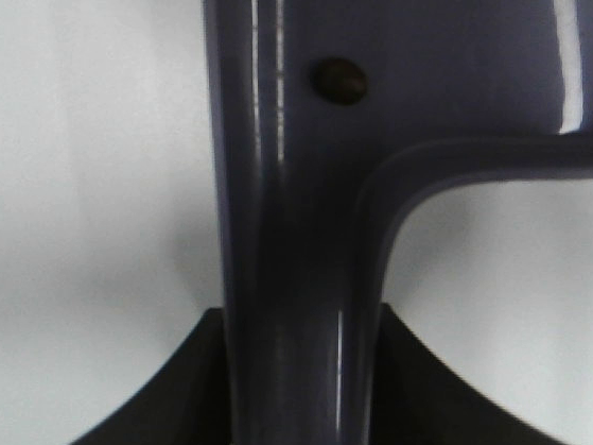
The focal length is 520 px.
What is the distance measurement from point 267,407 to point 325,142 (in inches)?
2.56

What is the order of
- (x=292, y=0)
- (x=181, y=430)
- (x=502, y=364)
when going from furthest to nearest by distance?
(x=502, y=364)
(x=292, y=0)
(x=181, y=430)

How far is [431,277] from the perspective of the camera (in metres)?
0.14

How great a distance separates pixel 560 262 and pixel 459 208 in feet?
0.10

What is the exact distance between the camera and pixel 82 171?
0.407 feet

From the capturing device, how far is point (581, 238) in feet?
0.43

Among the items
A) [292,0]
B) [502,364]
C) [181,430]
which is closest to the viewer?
[181,430]

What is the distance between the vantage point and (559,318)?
142mm

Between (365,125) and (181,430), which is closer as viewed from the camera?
(181,430)

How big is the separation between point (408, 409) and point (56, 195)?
94mm

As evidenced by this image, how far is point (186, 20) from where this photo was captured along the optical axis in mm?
110

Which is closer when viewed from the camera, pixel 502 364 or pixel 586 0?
pixel 586 0

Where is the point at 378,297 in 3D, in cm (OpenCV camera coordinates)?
(2.0, 1.9, 13.1)

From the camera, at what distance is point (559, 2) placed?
10.4 centimetres

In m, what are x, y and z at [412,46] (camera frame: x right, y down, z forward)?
(0.024, -0.036, 0.107)

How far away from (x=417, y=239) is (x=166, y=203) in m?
0.06

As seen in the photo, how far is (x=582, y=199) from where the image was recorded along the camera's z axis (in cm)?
12.7

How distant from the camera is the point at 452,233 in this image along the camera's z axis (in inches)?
5.16

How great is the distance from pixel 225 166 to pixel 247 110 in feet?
0.05

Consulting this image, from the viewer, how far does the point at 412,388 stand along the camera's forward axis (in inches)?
3.32

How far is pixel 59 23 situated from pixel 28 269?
0.06 metres

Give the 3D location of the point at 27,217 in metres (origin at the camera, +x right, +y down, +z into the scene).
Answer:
(-0.066, -0.001, 0.129)

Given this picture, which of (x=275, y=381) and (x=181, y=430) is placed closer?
(x=181, y=430)
